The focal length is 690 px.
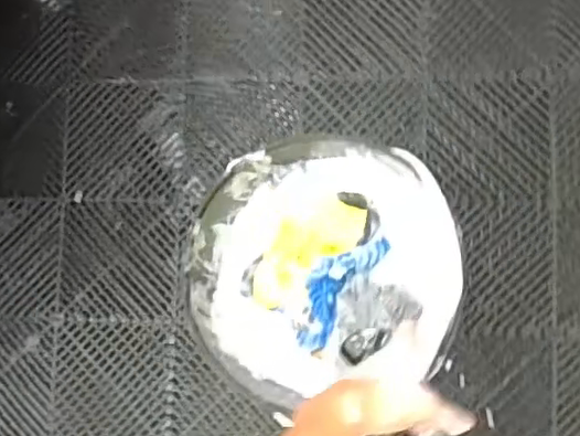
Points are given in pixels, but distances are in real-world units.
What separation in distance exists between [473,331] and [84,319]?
2.007 feet

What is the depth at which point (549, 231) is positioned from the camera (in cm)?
99.4

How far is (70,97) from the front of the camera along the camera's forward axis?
3.741ft

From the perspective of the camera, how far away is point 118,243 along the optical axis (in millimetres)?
1125

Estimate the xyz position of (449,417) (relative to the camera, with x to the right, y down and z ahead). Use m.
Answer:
(0.121, 0.151, 0.511)

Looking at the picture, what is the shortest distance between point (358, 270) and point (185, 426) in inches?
17.74

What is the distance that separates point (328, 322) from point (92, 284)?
482 millimetres

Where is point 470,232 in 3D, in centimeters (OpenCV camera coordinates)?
(27.0, 2.1, 101.2)

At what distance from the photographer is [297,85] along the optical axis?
108.9 centimetres

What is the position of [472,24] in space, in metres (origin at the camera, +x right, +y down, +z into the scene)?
(0.281, -0.297, 1.048)

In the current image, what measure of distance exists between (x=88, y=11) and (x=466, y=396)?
33.51 inches

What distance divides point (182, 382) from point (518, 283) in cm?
53.8

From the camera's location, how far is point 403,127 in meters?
1.05

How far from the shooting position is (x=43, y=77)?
1.14 metres

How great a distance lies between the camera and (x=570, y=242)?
0.99 meters

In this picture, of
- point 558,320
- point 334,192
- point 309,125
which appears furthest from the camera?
point 309,125

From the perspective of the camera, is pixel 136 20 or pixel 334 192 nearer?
pixel 334 192

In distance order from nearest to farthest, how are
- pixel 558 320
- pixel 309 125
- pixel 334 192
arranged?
pixel 334 192, pixel 558 320, pixel 309 125

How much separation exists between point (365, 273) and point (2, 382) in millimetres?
674

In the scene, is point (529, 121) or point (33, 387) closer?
point (529, 121)

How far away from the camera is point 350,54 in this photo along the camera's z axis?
1081 mm

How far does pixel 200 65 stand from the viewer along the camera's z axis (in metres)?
1.12
